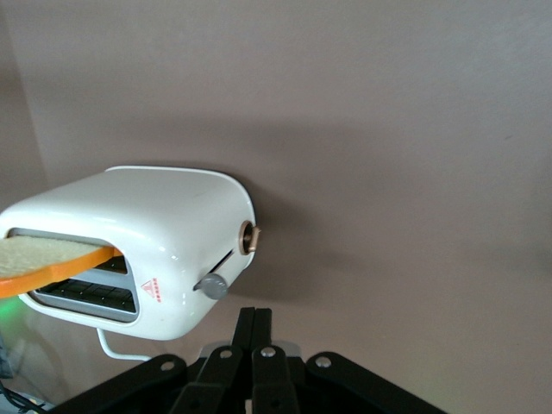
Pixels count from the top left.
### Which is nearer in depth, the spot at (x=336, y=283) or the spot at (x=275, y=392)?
Between the spot at (x=336, y=283) and the spot at (x=275, y=392), the lens is nearest to the spot at (x=275, y=392).

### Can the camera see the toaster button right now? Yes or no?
Yes

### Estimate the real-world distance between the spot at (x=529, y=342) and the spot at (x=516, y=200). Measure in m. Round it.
Measured in 3D, the distance from the spot at (x=529, y=342) to the spot at (x=516, y=200) is 0.17 meters.

